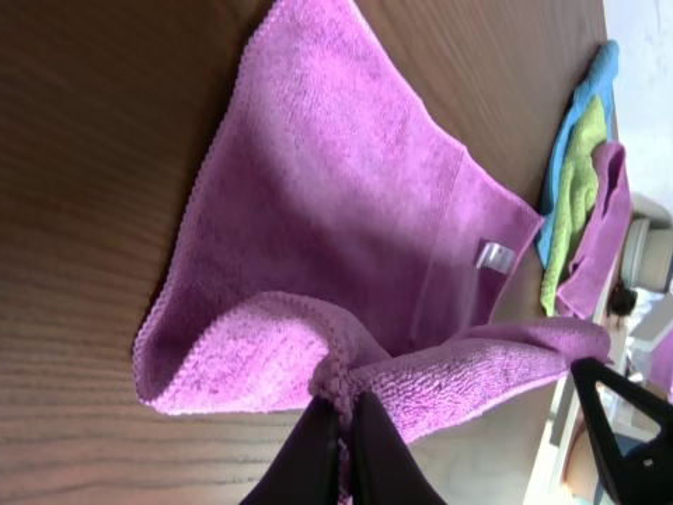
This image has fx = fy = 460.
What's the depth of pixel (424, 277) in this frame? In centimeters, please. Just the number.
28.3
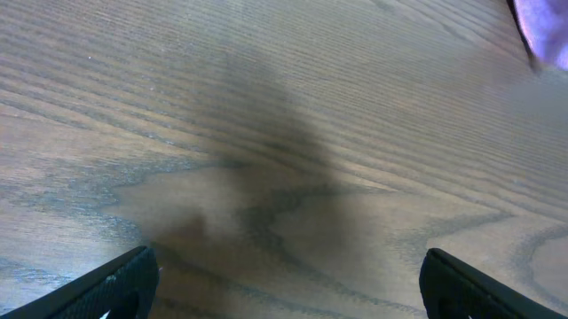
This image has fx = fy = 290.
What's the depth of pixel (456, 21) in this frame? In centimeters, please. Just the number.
30.2
